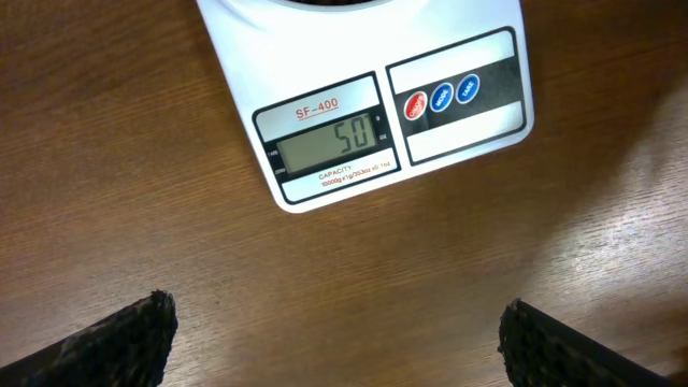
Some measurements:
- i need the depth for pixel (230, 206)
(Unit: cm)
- ~21.4 cm
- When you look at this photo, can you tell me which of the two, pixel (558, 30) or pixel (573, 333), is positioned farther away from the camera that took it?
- pixel (558, 30)
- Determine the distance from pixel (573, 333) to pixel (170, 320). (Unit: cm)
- ~9.8 cm
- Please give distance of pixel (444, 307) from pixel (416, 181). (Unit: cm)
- ~8.9 cm
